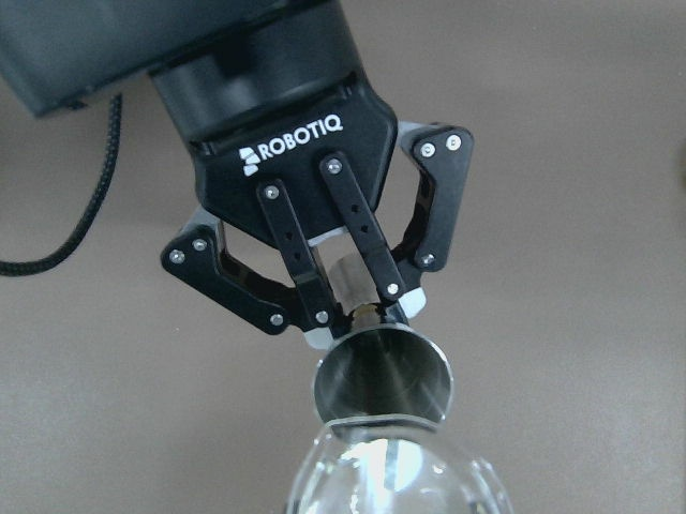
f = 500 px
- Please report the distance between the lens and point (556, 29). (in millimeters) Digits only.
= 389
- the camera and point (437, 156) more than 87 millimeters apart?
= yes
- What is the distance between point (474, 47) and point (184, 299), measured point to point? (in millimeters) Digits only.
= 296
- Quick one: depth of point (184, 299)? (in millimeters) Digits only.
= 373
